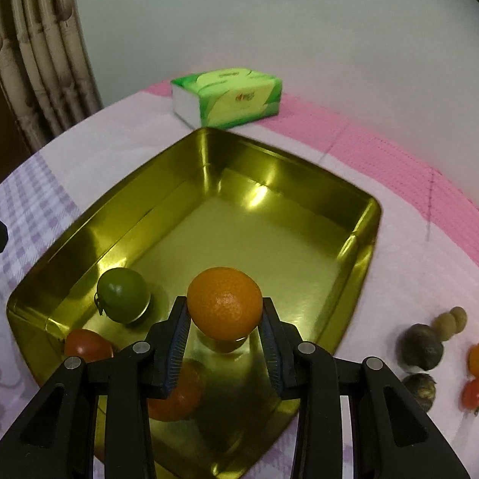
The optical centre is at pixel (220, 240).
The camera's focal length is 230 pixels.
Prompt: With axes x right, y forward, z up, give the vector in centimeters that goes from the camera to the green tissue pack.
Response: (0.6, 25.1, 17.8)

